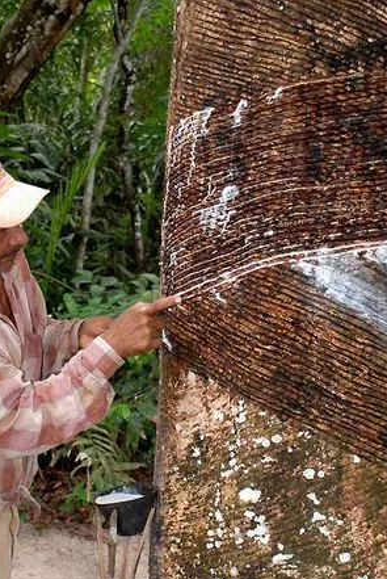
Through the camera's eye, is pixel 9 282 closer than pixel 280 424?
No

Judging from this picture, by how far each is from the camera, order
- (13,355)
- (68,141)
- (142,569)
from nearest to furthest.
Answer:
(13,355), (142,569), (68,141)

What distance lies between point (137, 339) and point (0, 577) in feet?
2.77

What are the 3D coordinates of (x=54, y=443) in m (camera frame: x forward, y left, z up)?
(2.15, 0.30, -0.33)

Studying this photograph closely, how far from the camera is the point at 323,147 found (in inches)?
72.1

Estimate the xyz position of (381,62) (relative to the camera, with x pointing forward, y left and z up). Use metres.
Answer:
(1.85, -0.35, 0.42)

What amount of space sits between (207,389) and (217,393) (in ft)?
0.08

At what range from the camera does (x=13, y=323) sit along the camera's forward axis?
8.50ft

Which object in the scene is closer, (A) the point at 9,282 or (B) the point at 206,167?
(B) the point at 206,167

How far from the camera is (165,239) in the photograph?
6.87ft

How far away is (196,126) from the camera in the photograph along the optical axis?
6.49 feet

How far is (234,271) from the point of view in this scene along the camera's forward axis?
1892 mm

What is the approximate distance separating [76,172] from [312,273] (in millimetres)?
4658

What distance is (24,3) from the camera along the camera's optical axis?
20.8 feet

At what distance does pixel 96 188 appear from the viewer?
8.14m

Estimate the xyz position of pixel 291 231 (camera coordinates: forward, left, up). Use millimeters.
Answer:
(1835, -181, 106)

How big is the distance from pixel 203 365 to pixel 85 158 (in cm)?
585

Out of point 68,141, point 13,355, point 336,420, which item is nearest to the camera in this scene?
point 336,420

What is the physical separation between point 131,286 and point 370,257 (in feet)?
18.1

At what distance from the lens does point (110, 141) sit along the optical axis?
8139mm

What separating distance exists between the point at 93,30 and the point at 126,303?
3.99 meters

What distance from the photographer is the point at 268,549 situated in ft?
5.92

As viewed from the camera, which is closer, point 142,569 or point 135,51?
point 142,569
